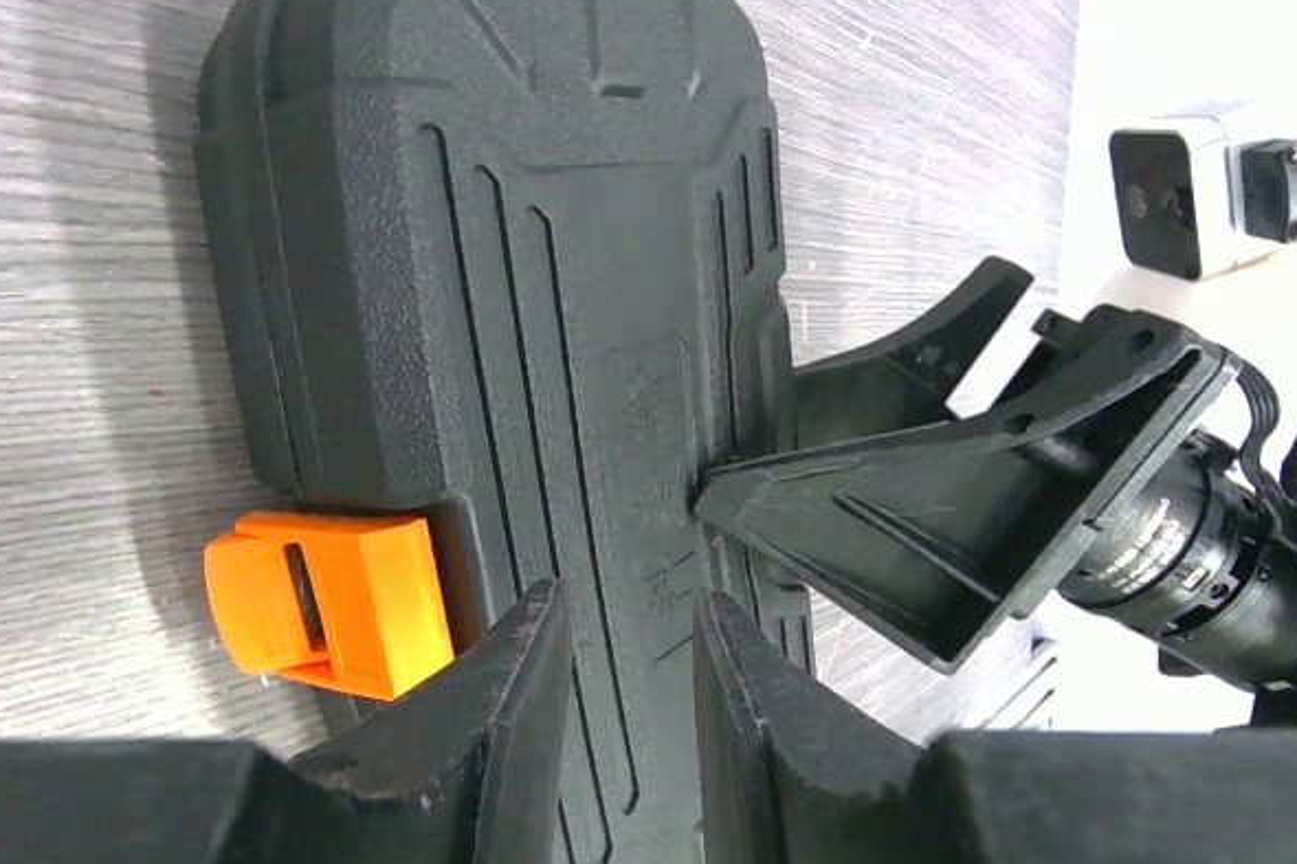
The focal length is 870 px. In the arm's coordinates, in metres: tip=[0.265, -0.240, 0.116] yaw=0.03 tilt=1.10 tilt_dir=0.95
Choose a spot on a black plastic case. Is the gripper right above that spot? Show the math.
Black plastic case: pixel (491, 192)
Where the gripper would land: (500, 577)
Error right in the image ≈ 0.000 m
Error up in the image ≈ 0.074 m
Image right, in the arm's axes = (cos(yaw), sin(yaw)) = (cos(0.03), sin(0.03)) = (1.000, 0.030)
Image up, in the arm's axes = (-sin(yaw), cos(yaw)) = (-0.030, 1.000)
Move = error right × image right + error up × image up = 0.000 × (1.000, 0.030) + 0.074 × (-0.030, 1.000) = (-0.002, 0.074) m
Goal = tip + move = (0.265, -0.240) + (-0.002, 0.074) = (0.263, -0.166) m
Distance to move = √((-0.002)² + 0.074²) = 0.074 m
Lined up (within 0.02 m)? 0.074 ≥ 0.02, so no
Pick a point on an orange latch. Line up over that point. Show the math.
Orange latch: pixel (328, 603)
Where the gripper would land: (500, 577)
Error right in the image ≈ -0.023 m
Error up in the image ≈ -0.005 m
Image right, in the arm's axes = (cos(yaw), sin(yaw)) = (cos(0.03), sin(0.03)) = (1.000, 0.030)
Image up, in the arm's axes = (-sin(yaw), cos(yaw)) = (-0.030, 1.000)
Move = error right × image right + error up × image up = -0.023 × (1.000, 0.030) + (-0.005) × (-0.030, 1.000) = (-0.023, -0.006) m
Goal = tip + move = (0.265, -0.240) + (-0.023, -0.006) = (0.242, -0.246) m
Distance to move = √((-0.023)² + (-0.006)²) = 0.024 m
Lined up before the move (within 0.02 m)? 0.024 ≥ 0.02, so no
